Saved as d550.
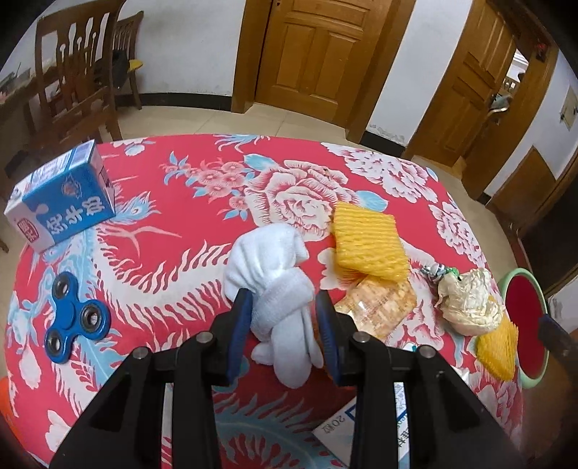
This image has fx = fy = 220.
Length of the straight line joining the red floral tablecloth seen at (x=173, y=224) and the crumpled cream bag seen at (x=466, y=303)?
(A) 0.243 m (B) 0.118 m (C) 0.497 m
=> A
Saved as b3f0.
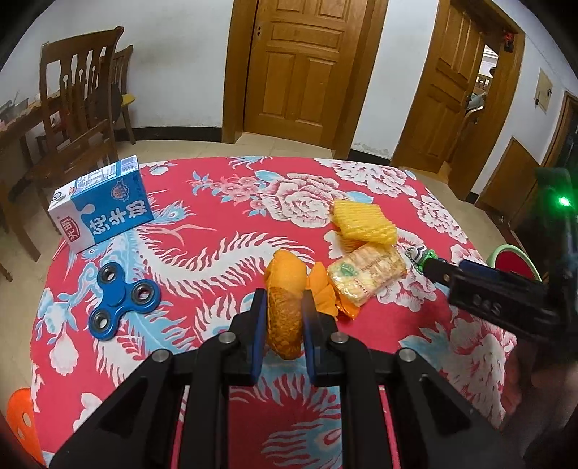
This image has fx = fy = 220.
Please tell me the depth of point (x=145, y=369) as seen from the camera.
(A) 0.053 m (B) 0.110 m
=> A
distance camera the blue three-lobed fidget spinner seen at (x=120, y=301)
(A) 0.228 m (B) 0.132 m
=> B
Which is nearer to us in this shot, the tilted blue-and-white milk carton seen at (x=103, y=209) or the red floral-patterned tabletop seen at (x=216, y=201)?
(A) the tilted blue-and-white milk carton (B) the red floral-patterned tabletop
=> A
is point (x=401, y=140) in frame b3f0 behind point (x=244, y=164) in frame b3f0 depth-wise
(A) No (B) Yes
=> B
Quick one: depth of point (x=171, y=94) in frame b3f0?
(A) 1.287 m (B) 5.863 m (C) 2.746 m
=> A
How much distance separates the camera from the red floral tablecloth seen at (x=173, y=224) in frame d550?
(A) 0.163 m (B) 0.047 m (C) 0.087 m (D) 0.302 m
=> A
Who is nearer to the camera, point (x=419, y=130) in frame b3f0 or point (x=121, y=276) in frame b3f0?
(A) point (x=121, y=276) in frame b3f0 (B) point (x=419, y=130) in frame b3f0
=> A
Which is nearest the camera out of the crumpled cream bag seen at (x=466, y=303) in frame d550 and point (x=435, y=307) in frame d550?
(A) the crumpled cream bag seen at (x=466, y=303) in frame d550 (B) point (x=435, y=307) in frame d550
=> A
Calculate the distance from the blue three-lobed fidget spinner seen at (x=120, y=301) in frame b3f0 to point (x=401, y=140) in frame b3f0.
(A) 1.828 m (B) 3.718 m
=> A
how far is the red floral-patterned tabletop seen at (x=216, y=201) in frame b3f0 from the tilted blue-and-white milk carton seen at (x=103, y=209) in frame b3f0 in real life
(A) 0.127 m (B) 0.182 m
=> A
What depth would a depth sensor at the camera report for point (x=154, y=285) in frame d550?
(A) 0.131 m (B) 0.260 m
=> A
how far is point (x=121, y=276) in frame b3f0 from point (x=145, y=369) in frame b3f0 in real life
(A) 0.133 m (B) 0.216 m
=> A
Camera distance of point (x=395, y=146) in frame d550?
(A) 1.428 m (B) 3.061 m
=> A
